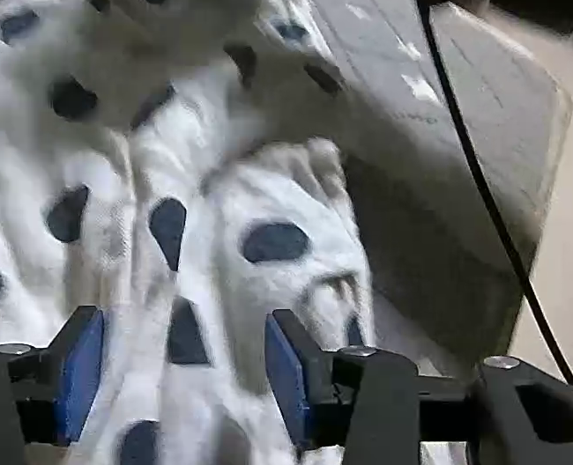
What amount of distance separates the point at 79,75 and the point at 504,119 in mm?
242

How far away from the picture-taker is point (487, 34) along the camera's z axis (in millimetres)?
446

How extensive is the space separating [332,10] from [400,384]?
324mm

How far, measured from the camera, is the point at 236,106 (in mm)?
266

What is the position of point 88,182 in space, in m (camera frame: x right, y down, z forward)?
(-0.068, -0.017, 0.219)

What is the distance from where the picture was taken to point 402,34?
391mm

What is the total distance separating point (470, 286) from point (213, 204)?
0.110 meters

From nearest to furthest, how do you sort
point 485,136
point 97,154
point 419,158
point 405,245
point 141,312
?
point 141,312 < point 97,154 < point 405,245 < point 419,158 < point 485,136

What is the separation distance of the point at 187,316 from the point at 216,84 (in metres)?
0.116

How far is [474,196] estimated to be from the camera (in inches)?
11.89

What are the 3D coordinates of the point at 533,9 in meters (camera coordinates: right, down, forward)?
(0.113, -0.095, 0.266)

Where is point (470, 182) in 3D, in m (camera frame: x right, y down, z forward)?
(0.089, -0.022, 0.308)

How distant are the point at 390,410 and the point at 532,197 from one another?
26.2 centimetres

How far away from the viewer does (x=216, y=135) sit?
25.0 centimetres

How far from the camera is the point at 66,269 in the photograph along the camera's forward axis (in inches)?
7.71

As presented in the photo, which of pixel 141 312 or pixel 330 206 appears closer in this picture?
pixel 141 312

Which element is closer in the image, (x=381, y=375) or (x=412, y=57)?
(x=381, y=375)

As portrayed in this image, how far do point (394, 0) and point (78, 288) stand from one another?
322 mm

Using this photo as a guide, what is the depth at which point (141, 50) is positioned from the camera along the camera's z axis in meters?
0.268

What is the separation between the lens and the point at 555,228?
1625 millimetres

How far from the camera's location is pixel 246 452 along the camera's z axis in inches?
6.68

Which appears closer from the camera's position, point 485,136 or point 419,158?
point 419,158

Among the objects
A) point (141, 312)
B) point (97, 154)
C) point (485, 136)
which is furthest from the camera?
point (485, 136)
